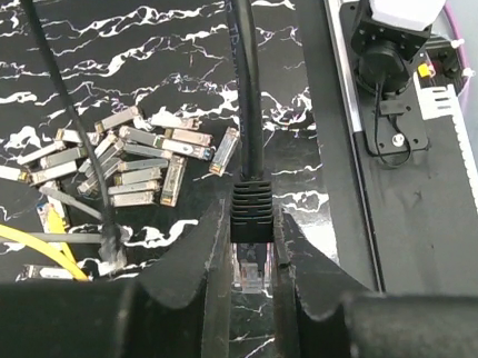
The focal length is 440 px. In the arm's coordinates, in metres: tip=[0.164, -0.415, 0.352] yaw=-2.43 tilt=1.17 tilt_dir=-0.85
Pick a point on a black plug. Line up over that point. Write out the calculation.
Black plug: pixel (252, 205)
Going straight down, the gripper lands at: (253, 214)
Offset right in the image ≈ 0.001 m
Offset up in the image ≈ -0.002 m
Image right, in the arm's axes = (cos(yaw), sin(yaw)) = (cos(-2.43), sin(-2.43)) = (-0.757, -0.653)
Image up, in the arm's axes = (-sin(yaw), cos(yaw)) = (0.653, -0.757)
Move = offset right × image right + offset up × image up = 0.001 × (-0.757, -0.653) + (-0.002) × (0.653, -0.757) = (-0.002, 0.001) m
Target = tip + move = (0.164, -0.415) + (-0.002, 0.001) = (0.162, -0.414) m
Length of the move = √((-0.002)² + 0.001²) = 0.002 m
Lined up before moving (within 0.02 m)? 0.002 < 0.02, so yes
